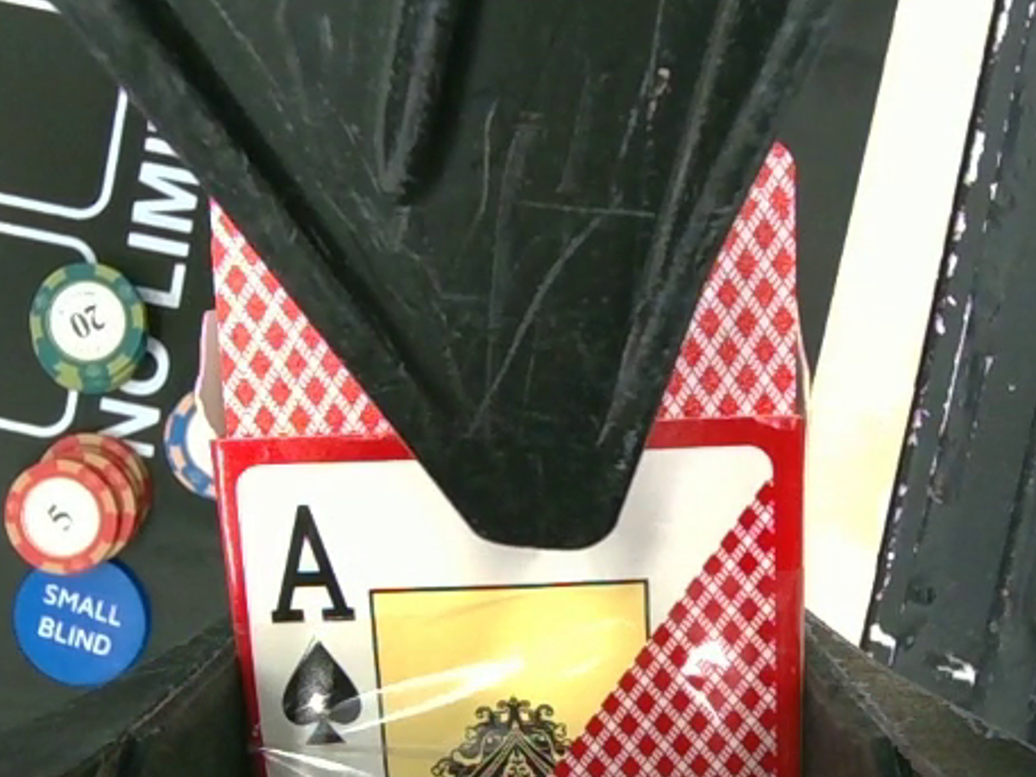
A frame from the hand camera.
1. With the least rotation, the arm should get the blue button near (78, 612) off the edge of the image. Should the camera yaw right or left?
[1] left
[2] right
2
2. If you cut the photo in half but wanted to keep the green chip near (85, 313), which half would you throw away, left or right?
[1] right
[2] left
1
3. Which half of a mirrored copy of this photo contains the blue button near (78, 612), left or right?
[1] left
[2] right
2
